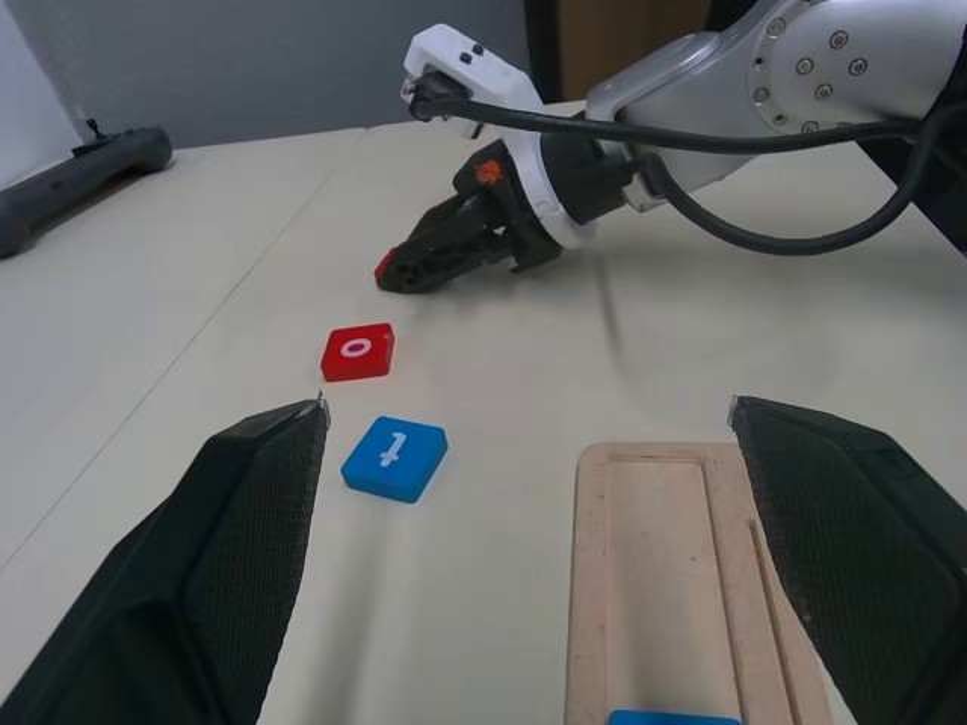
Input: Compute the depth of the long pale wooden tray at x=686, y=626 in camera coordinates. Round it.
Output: ~16 centimetres
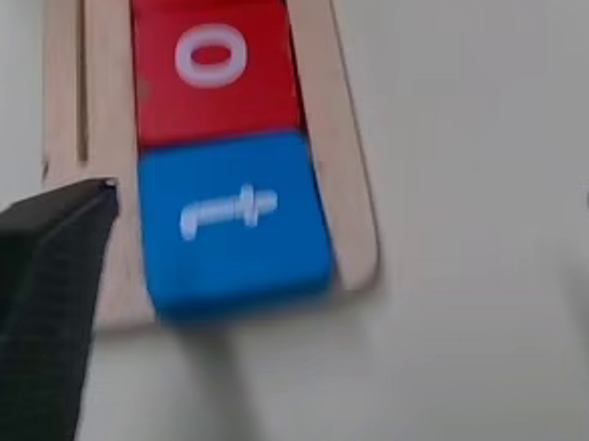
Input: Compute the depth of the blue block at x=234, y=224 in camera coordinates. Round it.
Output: ~14 centimetres
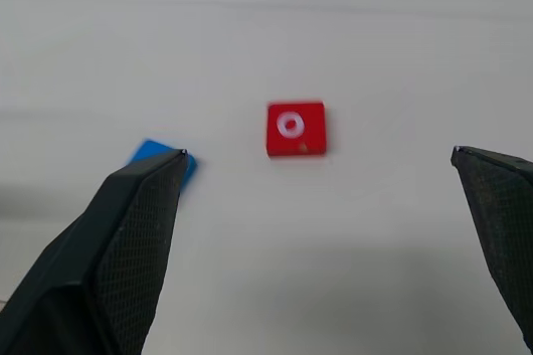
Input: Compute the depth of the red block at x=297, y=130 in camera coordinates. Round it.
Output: ~21 centimetres
